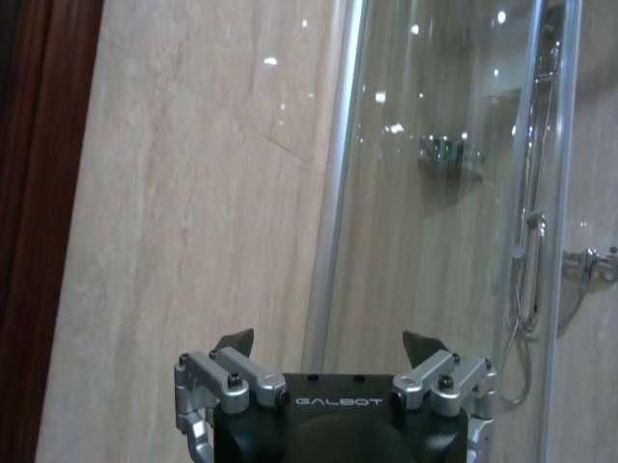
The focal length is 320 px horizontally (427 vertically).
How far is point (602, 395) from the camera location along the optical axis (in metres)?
1.01

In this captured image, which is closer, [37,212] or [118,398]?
[37,212]

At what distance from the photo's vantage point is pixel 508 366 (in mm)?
540

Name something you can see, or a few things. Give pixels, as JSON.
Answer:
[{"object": "glass panel", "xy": [444, 193]}]

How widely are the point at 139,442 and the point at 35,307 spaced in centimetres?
20.9

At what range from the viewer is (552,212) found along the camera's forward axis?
0.55 metres

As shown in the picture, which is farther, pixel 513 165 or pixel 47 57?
pixel 513 165

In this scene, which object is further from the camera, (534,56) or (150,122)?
(534,56)

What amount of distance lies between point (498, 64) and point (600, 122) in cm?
82.5

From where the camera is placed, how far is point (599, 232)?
3.497ft

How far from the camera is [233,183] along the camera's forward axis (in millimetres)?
540

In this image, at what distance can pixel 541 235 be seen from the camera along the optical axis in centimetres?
54.5

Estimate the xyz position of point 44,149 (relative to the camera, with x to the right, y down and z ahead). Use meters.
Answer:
(-0.277, -0.066, 0.327)

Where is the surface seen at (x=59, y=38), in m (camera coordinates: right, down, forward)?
(-0.265, -0.155, 0.331)

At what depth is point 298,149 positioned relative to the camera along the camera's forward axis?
666mm

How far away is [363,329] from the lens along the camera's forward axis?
0.66 metres

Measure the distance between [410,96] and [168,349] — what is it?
571mm

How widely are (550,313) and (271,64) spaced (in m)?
0.59
